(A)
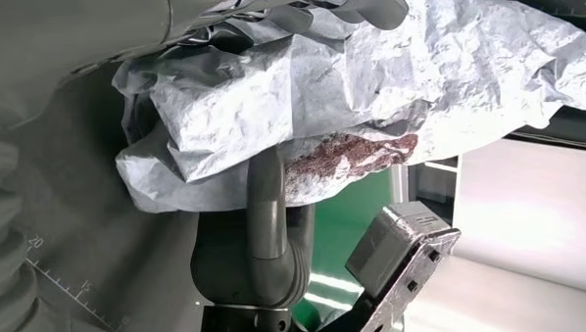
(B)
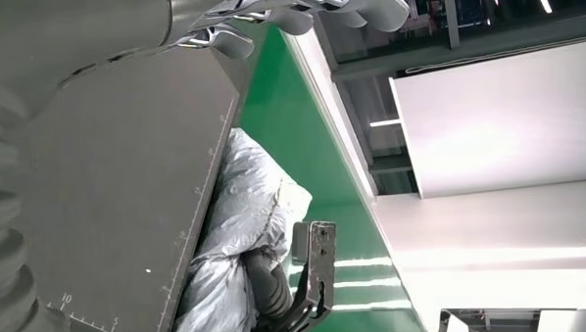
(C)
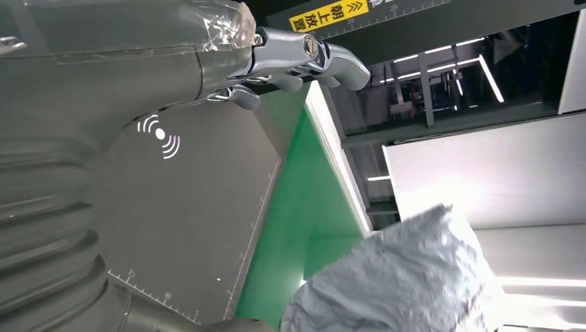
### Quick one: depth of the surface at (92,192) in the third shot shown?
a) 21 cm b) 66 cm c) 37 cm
a)

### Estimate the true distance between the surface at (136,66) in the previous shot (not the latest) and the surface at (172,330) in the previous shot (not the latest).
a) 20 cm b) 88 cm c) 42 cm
a)

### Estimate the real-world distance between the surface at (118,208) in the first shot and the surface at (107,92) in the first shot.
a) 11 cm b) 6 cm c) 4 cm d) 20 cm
b)

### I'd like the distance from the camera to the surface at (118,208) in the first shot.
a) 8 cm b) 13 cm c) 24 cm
c)

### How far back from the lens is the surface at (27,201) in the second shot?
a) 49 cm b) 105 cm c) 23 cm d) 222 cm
c)

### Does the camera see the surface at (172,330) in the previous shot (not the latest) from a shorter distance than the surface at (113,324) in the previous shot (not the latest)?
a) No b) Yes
a)

